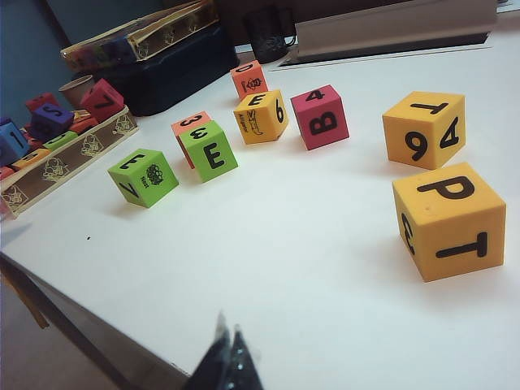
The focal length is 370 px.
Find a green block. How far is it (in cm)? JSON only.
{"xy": [143, 176], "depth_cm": 43.2}
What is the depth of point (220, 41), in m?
0.820
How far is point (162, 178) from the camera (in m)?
0.451
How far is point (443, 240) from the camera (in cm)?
22.5
